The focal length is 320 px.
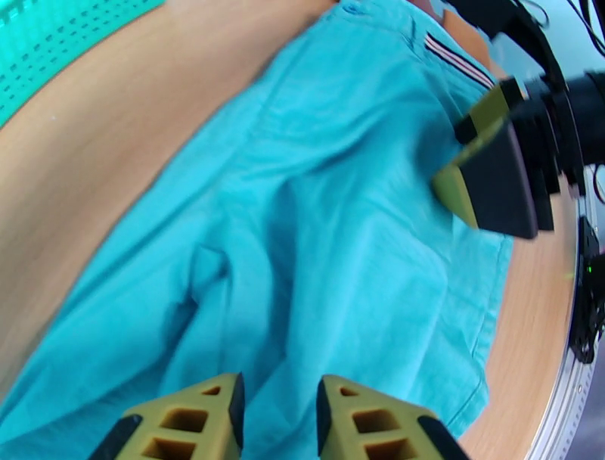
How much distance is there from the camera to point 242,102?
0.567 ft

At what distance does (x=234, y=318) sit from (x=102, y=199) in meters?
0.10

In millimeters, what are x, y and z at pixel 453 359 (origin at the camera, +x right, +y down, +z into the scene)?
(92, 69, 143)

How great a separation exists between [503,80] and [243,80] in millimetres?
198

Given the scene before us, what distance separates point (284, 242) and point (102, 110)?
0.15 m

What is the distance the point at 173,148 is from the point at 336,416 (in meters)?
0.16

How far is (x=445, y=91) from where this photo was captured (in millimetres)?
212

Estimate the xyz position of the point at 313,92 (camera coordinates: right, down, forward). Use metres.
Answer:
(0.018, -0.085, 0.182)

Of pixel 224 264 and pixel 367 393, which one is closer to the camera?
pixel 367 393

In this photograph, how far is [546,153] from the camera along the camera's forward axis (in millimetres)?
100

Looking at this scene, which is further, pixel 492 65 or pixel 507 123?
pixel 492 65

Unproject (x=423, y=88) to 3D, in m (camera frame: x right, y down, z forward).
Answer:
(0.102, -0.105, 0.197)

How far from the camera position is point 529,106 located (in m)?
0.10

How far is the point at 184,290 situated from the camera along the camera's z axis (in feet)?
0.47

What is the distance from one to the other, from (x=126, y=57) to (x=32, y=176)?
0.12m

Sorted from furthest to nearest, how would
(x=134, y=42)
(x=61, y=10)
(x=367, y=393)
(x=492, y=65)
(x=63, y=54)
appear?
(x=492, y=65), (x=134, y=42), (x=63, y=54), (x=61, y=10), (x=367, y=393)

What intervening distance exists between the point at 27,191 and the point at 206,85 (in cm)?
13.9

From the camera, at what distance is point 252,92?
0.579 ft

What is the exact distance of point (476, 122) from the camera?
0.20m

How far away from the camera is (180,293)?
144 millimetres

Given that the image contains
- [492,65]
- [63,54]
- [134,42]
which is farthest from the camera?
[492,65]

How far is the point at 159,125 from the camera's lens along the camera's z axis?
0.18 m

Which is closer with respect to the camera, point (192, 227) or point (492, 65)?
point (192, 227)
